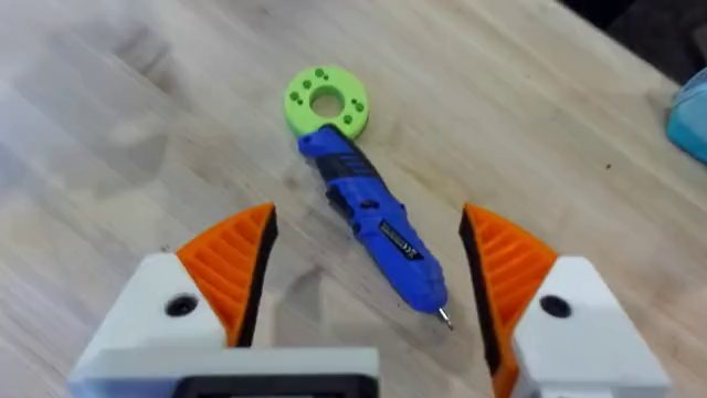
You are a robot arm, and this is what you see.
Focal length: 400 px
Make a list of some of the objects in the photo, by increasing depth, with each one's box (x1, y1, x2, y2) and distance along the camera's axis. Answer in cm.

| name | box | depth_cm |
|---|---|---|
| blue electric screwdriver | [298, 125, 452, 328] | 36.4 |
| green plastic ring | [284, 65, 369, 139] | 41.7 |

